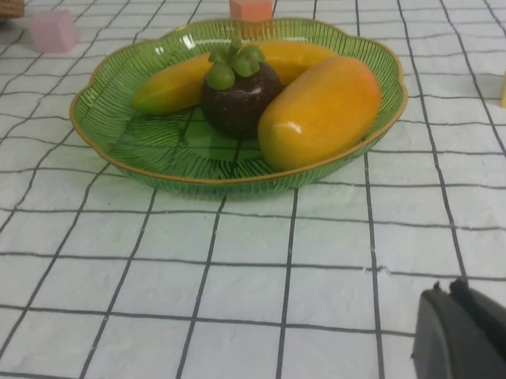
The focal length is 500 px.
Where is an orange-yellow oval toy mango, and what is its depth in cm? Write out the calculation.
Position in the image: (318, 117)
Endpoints: (295, 81), (342, 152)
Span in pixels = sqrt((342 - 295)^2 + (152 - 81)^2) = 85 px
Physical span: about 5.8 cm
Distance = focal length * physical span / span in pixels = 500 * 5.8 / 85 = 34.1 cm
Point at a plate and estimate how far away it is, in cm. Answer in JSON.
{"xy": [167, 149], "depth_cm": 38.7}
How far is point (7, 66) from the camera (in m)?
0.529
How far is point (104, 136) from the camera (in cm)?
38.1
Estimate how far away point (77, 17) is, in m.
0.623
